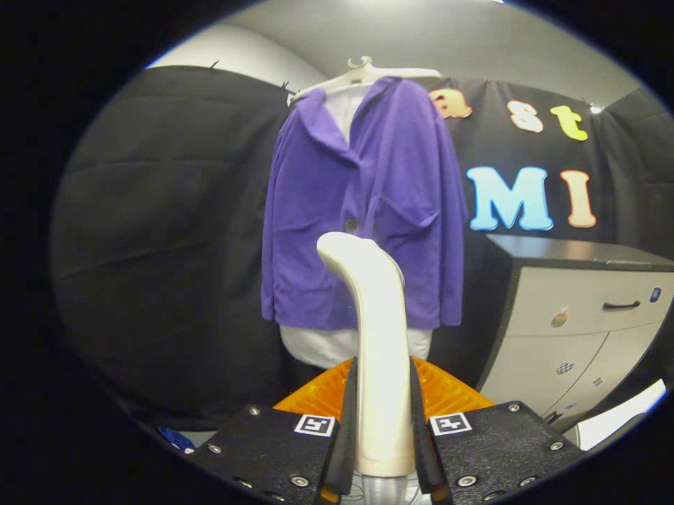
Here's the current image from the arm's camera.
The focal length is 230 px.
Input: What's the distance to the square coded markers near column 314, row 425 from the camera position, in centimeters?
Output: 5.8 centimeters.
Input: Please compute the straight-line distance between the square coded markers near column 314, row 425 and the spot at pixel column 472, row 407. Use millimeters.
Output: 62 millimeters.
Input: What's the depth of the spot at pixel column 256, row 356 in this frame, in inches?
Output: 38.2 inches.
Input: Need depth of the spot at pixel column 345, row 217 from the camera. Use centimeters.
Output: 37.7 centimeters.
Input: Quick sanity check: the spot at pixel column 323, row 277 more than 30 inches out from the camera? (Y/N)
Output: N.
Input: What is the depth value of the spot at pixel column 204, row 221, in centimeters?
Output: 82.3 centimeters.
